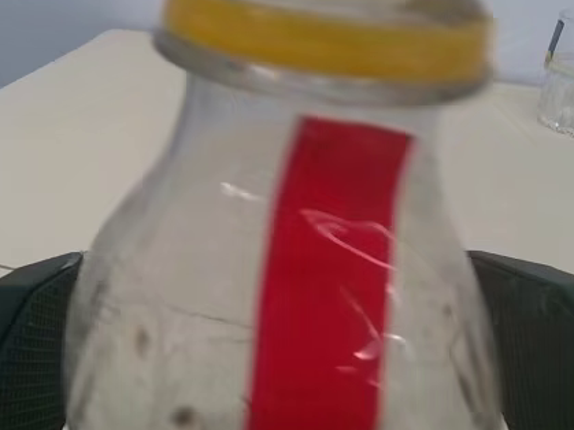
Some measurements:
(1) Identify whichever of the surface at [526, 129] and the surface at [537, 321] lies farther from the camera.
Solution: The surface at [526, 129] is further.
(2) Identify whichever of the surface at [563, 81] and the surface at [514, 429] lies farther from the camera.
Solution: The surface at [563, 81] is further.
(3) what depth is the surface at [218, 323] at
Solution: Depth: 7.6 centimeters.
